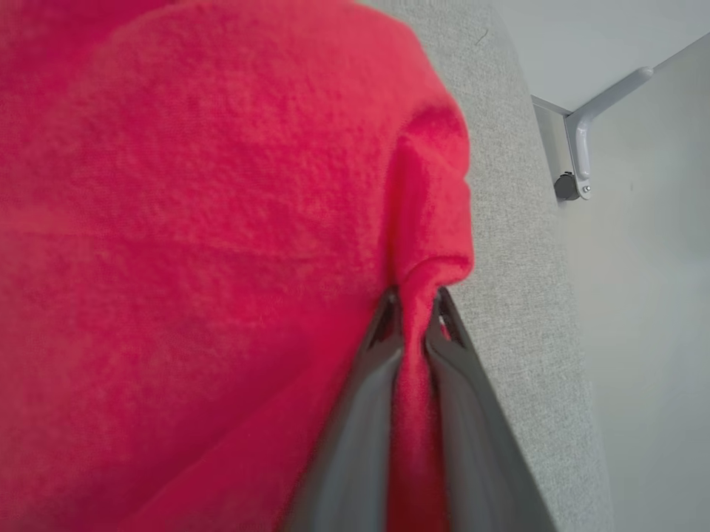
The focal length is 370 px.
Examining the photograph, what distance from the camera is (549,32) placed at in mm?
524

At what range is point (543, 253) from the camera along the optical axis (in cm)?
20.9

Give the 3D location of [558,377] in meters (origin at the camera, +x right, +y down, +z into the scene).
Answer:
(0.113, 0.063, 0.191)

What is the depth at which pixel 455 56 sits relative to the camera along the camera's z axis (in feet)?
0.706

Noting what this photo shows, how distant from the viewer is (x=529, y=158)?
0.225m

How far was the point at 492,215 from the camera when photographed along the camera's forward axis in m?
0.195

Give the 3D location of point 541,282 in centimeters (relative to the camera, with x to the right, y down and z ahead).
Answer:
(10.8, 1.0, 20.1)

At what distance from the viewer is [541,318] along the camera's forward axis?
195 millimetres

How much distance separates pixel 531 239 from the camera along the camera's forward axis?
20.6 centimetres

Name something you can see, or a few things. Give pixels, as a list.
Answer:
- metal leg (582,140)

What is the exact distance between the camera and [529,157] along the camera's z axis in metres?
0.225
